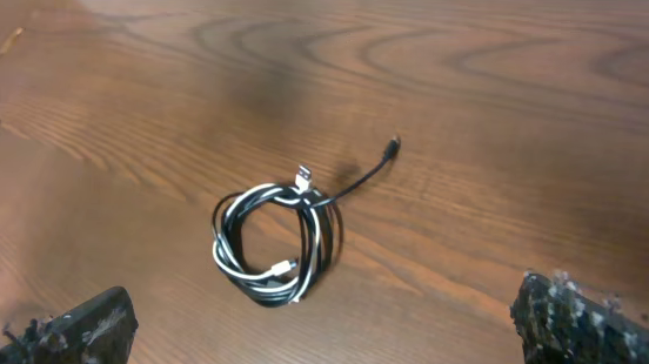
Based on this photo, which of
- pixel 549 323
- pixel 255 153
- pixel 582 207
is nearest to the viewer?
pixel 549 323

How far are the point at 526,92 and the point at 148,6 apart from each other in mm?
632

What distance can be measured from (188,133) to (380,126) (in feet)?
0.84

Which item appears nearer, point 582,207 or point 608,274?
point 608,274

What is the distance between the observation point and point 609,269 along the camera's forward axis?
0.29m

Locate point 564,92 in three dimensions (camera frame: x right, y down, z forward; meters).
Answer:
(0.225, -0.084, 0.360)

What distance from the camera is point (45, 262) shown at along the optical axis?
0.49 m

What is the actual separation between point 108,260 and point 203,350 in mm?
184

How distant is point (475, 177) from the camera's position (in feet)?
1.16

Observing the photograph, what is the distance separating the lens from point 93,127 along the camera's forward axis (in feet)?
1.89

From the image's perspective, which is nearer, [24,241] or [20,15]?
[24,241]

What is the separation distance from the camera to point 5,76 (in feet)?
2.43

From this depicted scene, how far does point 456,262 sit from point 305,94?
0.850ft

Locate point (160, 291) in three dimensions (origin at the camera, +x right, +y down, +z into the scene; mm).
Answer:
(-180, 121, 413)

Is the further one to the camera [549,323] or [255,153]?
[255,153]

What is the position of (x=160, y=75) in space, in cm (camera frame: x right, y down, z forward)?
(-25.0, -16.2, 57.2)

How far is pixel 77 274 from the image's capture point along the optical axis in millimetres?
463

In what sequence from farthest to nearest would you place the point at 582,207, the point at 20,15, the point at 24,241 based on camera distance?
1. the point at 20,15
2. the point at 24,241
3. the point at 582,207

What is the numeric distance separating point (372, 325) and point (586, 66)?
1.028 ft

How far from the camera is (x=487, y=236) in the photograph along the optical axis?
12.99 inches

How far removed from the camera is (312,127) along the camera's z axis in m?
0.44

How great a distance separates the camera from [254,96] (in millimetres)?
489

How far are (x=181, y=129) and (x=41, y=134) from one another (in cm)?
29.7
